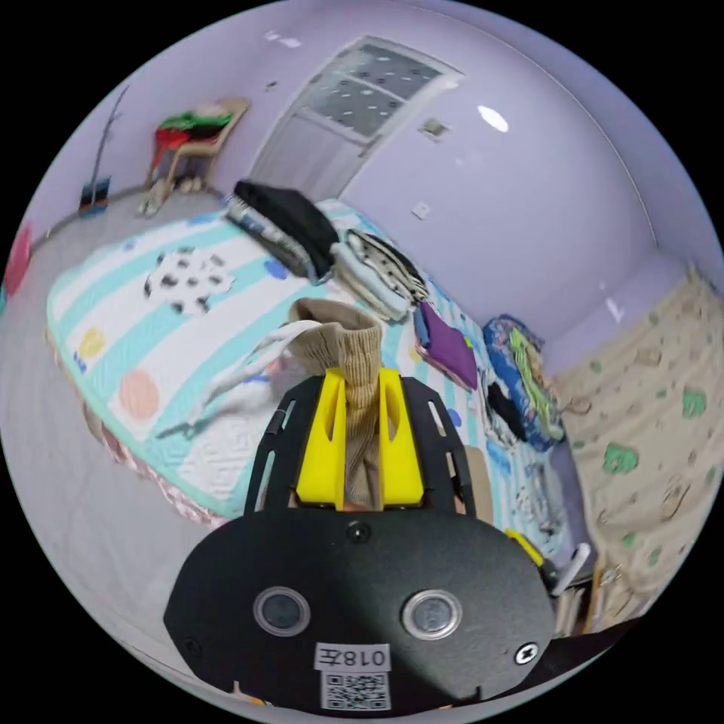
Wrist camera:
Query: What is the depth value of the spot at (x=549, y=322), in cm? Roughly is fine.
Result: 157 cm
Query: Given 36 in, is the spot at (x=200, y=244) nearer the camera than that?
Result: Yes
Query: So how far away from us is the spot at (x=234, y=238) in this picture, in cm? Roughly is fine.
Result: 47 cm
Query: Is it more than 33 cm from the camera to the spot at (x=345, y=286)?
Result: Yes
